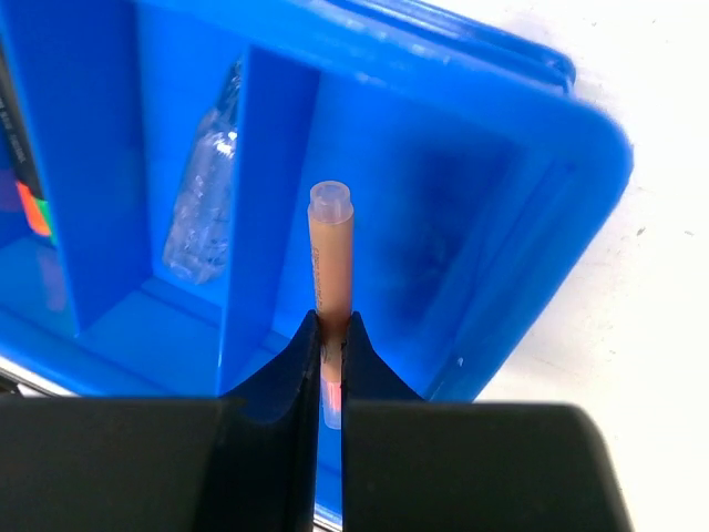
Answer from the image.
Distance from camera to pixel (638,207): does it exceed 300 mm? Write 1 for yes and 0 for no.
0
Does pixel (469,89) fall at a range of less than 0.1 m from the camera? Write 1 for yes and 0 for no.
1
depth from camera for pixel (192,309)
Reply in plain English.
Pixel (192,309) is at a depth of 25.8 cm.
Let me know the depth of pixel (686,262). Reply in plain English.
The estimated depth of pixel (686,262) from the camera is 16.3 cm.
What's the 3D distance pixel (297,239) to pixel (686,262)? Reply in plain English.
Straight-line distance, pixel (297,239) to pixel (686,262): 16.2 cm.
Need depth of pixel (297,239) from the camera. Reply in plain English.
In this image, the depth of pixel (297,239) is roughly 21.3 cm.
